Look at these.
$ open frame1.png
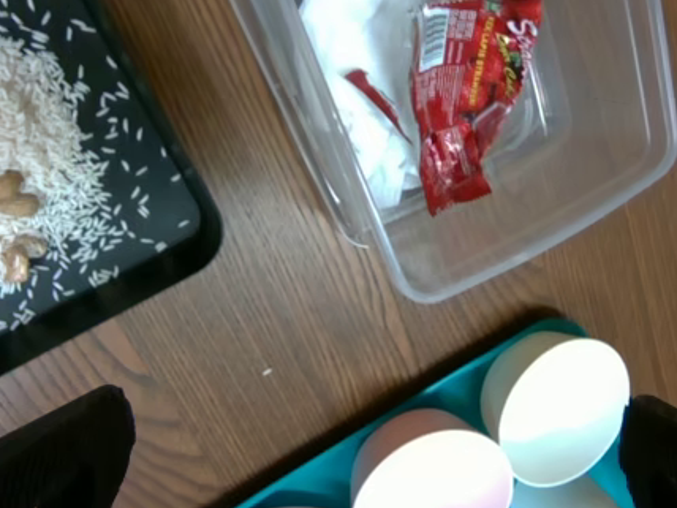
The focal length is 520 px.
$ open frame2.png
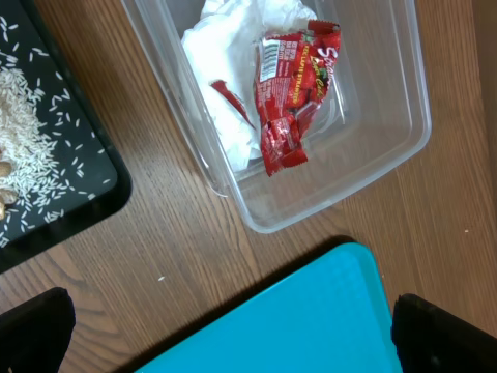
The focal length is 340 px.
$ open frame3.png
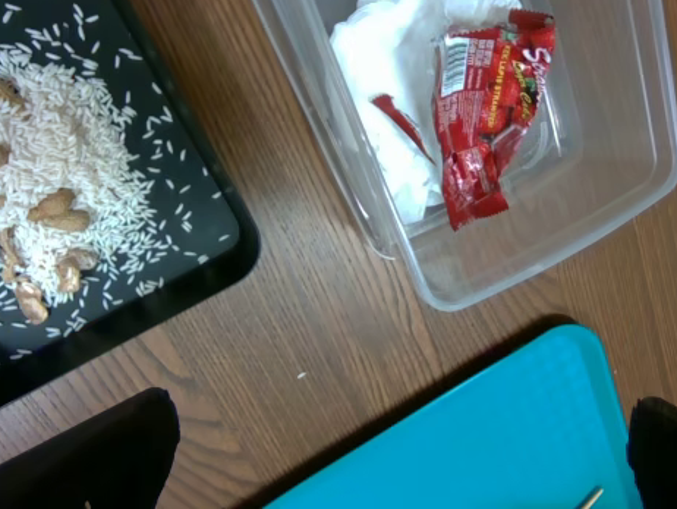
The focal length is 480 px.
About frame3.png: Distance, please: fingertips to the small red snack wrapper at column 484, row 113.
22.5 centimetres.

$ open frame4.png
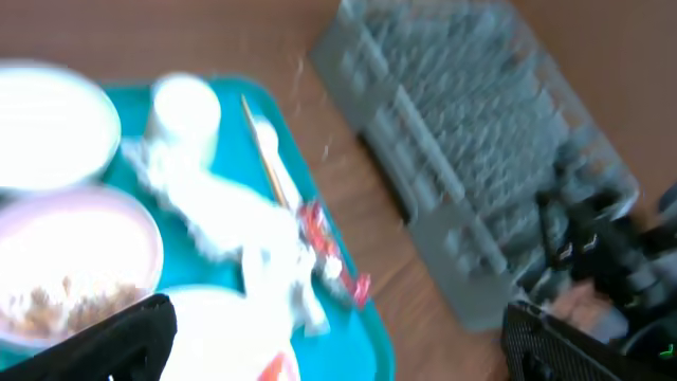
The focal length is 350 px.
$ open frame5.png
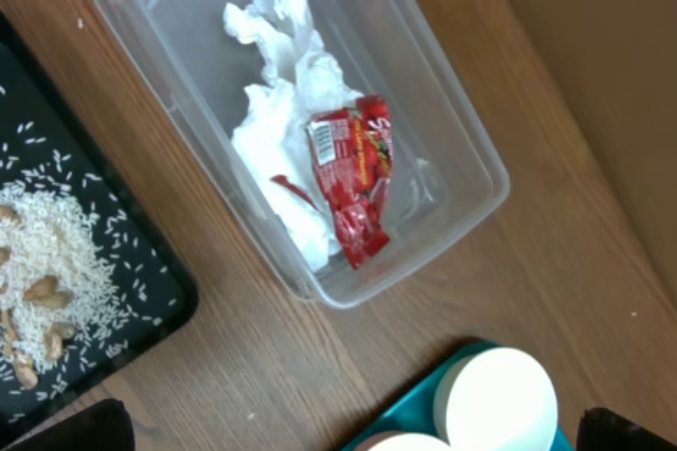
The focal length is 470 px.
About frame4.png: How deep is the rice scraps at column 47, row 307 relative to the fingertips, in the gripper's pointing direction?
11.5 centimetres.

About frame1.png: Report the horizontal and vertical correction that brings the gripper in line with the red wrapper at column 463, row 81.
Right: 5.0 centimetres / up: 2.0 centimetres.

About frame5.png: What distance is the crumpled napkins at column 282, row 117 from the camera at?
37.2 centimetres.

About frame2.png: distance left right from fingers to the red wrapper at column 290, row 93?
Right: 4.7 centimetres.

